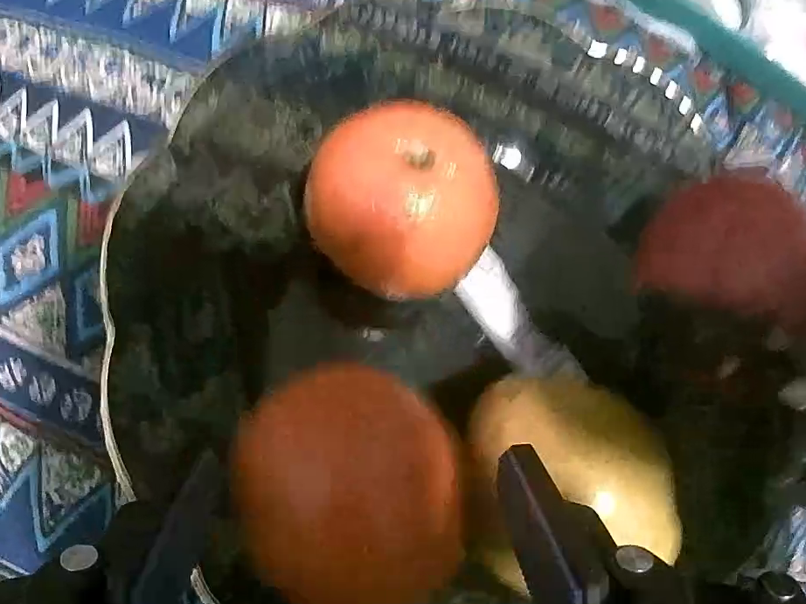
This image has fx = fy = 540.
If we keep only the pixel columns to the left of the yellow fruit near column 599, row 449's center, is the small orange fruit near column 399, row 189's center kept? yes
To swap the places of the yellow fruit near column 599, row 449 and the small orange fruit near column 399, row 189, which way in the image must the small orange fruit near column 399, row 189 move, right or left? right
